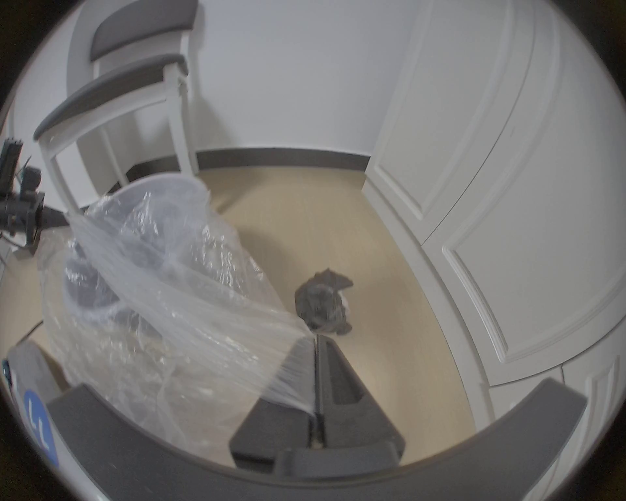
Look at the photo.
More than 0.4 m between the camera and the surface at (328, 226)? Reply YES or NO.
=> YES
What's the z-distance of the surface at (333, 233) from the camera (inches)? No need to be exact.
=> Estimated at 20 in.
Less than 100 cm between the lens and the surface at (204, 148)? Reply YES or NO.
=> YES
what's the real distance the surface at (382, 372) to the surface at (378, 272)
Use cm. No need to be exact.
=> My estimate is 26 cm.
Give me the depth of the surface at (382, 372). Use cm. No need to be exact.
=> The camera is 29 cm from the surface at (382, 372).
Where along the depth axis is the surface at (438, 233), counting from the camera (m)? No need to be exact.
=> The surface at (438, 233) sits about 0.36 m away.
